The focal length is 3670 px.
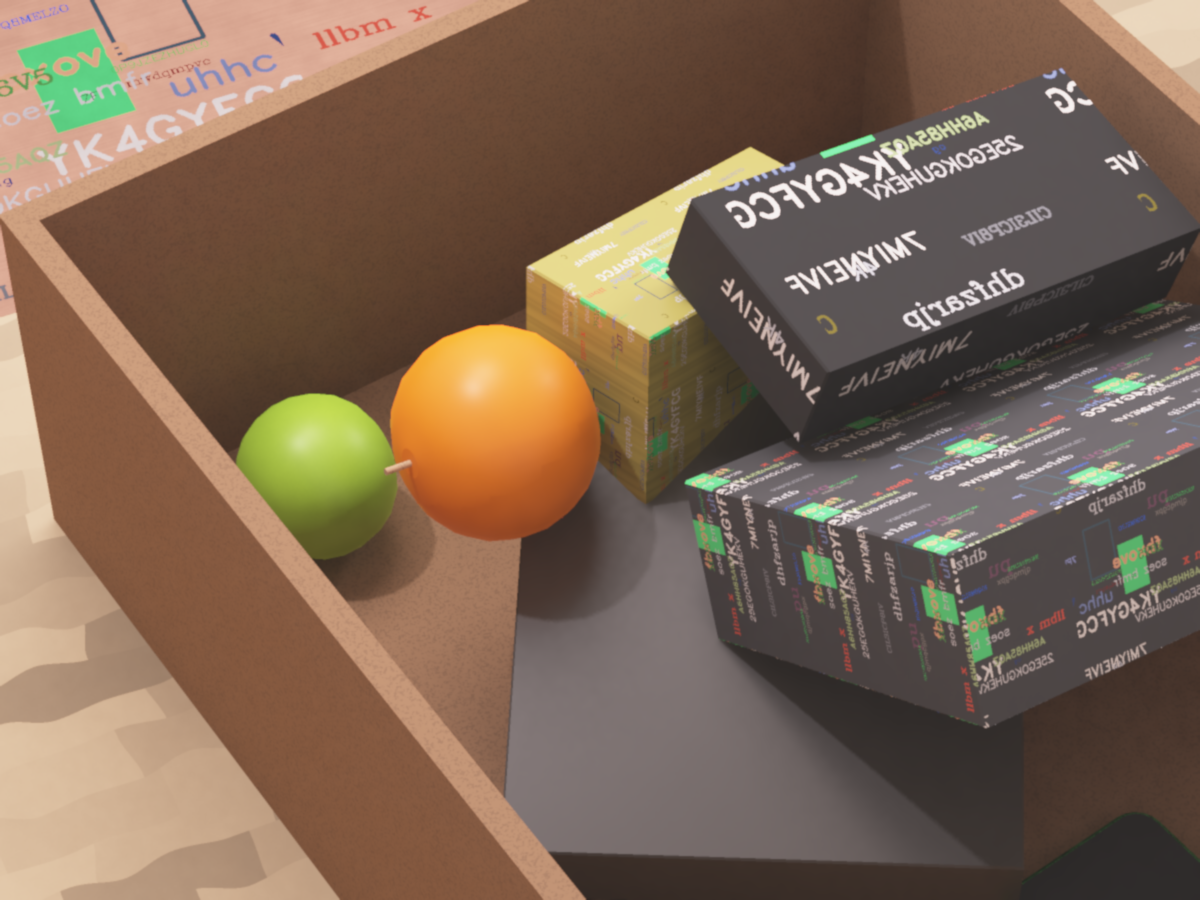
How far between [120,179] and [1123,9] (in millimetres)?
524

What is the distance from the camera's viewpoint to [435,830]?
119.5cm

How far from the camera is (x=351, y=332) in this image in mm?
1470

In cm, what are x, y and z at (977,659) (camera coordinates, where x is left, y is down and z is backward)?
(-12.2, 6.8, -118.5)

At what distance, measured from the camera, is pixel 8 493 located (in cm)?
146.5

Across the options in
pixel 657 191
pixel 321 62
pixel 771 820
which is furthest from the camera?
pixel 321 62

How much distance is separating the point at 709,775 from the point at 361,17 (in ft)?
5.084

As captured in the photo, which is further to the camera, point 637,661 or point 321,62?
point 321,62

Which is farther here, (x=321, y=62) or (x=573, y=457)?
(x=321, y=62)

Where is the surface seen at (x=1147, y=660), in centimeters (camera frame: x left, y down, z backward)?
(-20.9, 8.0, -140.1)

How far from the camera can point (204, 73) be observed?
8.948 ft

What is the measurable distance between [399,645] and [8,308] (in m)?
1.221

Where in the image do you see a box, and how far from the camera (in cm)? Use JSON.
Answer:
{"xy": [929, 252], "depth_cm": 130.6}

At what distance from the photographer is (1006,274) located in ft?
4.289

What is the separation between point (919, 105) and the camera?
1.529 m

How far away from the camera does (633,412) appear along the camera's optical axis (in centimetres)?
132.9

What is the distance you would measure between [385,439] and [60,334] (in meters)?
0.150

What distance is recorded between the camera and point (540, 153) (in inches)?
57.73
